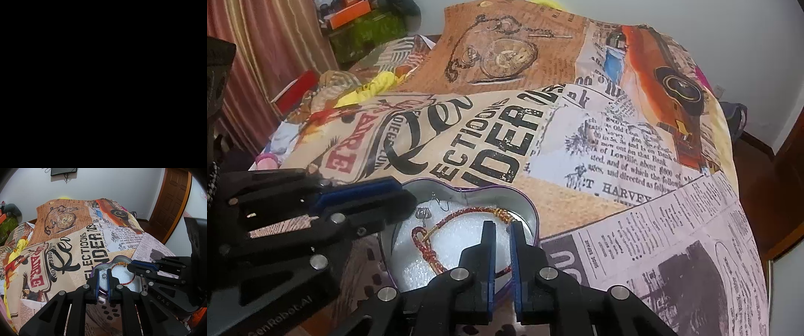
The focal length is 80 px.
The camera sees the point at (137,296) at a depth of 6.6 centimeters.
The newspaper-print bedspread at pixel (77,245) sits 22.4 centimeters from the camera.
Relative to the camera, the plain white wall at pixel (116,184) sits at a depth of 105.8 centimeters.
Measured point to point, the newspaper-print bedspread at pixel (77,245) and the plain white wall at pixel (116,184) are 148.8 centimeters apart.
